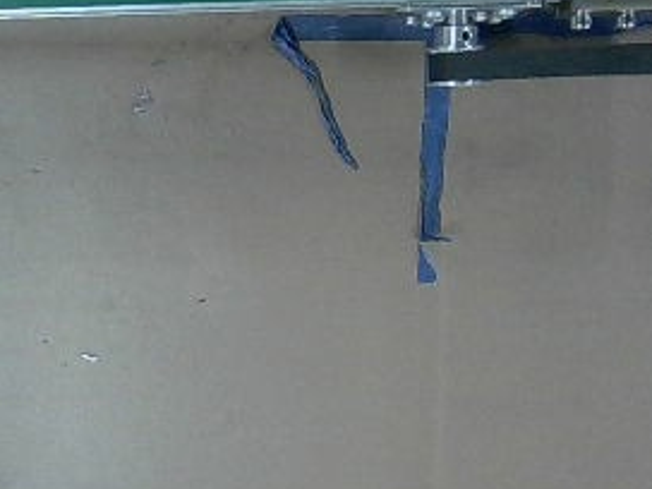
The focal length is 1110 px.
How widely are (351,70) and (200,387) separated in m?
0.142

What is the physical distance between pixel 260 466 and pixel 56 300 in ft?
0.359

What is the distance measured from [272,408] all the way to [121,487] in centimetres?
7.3

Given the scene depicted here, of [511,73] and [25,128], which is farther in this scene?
[25,128]

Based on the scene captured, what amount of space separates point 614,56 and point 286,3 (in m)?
0.112

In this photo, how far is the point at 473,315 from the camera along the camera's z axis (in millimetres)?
458

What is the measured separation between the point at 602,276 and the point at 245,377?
150mm

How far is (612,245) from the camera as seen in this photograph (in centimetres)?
45.7

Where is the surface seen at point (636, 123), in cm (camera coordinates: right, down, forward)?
(12.1, -4.7, 45.2)

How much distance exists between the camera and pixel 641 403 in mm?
465

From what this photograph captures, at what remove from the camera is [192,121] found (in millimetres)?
444

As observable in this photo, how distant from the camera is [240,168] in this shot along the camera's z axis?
1.468 ft

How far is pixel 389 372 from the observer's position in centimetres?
46.0

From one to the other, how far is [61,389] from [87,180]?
0.288 ft

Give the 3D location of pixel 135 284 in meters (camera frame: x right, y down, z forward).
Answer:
(-0.078, 0.016, 0.451)

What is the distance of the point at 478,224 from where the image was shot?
45.4 centimetres

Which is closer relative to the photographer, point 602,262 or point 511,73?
point 511,73

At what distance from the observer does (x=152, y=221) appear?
1.471ft

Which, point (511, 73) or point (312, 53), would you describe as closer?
point (511, 73)

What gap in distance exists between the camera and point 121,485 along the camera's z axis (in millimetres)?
460

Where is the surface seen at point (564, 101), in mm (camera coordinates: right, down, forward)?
(93, -56, 450)
